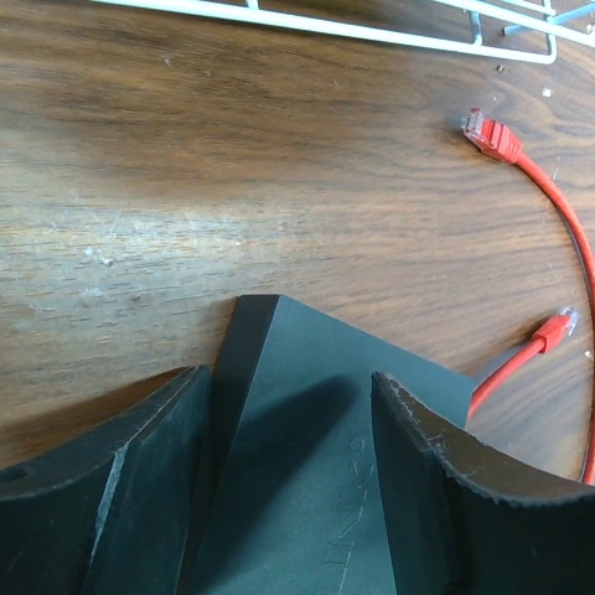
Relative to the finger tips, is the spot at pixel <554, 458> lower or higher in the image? The spot at pixel <554, 458> is lower in the image.
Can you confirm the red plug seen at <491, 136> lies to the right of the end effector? Yes
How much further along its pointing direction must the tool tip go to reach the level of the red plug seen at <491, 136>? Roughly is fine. Roughly 125 mm ahead of the tips.
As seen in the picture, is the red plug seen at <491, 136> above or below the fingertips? The red plug seen at <491, 136> appears above the fingertips in the picture.
